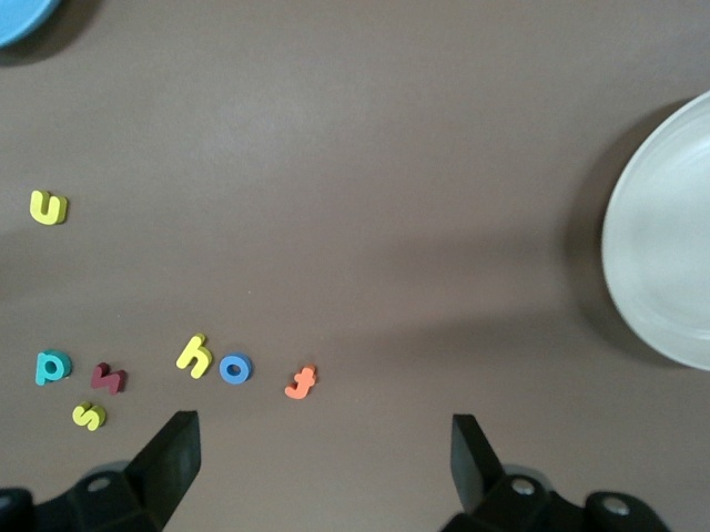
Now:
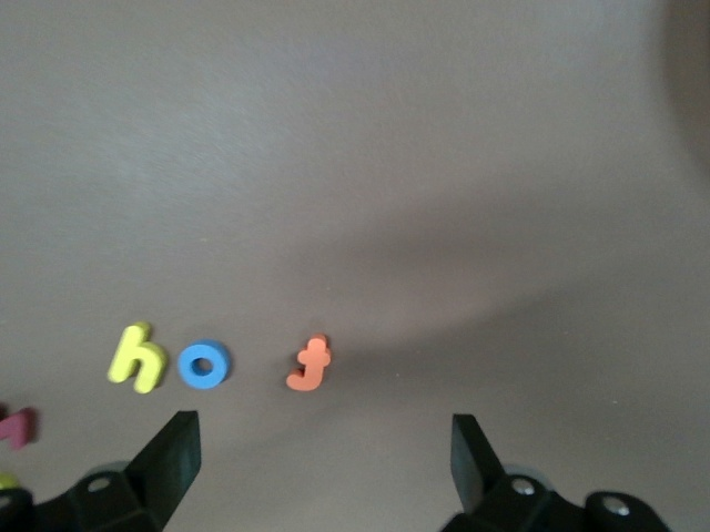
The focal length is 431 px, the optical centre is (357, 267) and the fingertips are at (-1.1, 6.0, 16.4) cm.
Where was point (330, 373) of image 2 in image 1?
[314, 389]
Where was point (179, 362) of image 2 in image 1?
[219, 365]
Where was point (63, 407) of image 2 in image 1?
[146, 374]
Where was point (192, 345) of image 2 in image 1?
[229, 355]
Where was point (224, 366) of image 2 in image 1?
[247, 372]
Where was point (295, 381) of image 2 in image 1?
[290, 392]
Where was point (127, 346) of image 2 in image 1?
[190, 348]
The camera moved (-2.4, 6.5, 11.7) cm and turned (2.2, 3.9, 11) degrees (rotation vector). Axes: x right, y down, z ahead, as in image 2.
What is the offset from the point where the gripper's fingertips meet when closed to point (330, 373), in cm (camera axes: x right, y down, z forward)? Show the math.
Match in image 1: (314, 389)
Lens distortion: small
Corrected for the turn = (314, 389) rotated by (-2.2, -3.9, -11) degrees = (310, 417)
Parallax in y = 417 - 373 = 44 px
Pixels from centre = 417 - 267 = 150 px
Depth = (focal length * move down - pixels from centre * move ahead) / parallax = (431 * 6.5 - 150 * 11.7) / 44 = (2801.5 - 1755) / 44 = 1046.5 / 44 = 23.8 cm
Right of the camera = (x - centre x) * depth / focal length = (330 - 357) * 23.8 / 431 = -1.5 cm
Down from the camera = (y - centre y) * depth / focal length = (373 - 267) * 23.8 / 431 = 5.9 cm
From the fingertips = (right, down, depth) - fingertips = (-1.5, 5.9, 23.8) - (-1.1, 6.0, 16.4) = (-0.4, -0.1, 7.4) cm
Between the fingers? no
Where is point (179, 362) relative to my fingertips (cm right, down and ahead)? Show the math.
Match in image 1: (219, 365)
Lens distortion: small
Corrected for the turn = (219, 365) rotated by (-2.2, -3.9, -11) degrees = (208, 413)
Parallax in y = 413 - 362 = 51 px
Pixels from centre = 413 - 267 = 146 px
Depth = (focal length * move down - pixels from centre * move ahead) / parallax = (431 * 6.5 - 146 * 11.7) / 51 = (2801.5 - 1708.2) / 51 = 1093.3 / 51 = 21.4 cm
Right of the camera = (x - centre x) * depth / focal length = (179 - 357) * 21.4 / 431 = -8.8 cm
Down from the camera = (y - centre y) * depth / focal length = (362 - 267) * 21.4 / 431 = 4.7 cm
From the fingertips = (right, down, depth) - fingertips = (-8.8, 4.7, 21.4) - (-1.1, 6.0, 16.4) = (-7.7, -1.3, 5.0) cm
Between the fingers? no
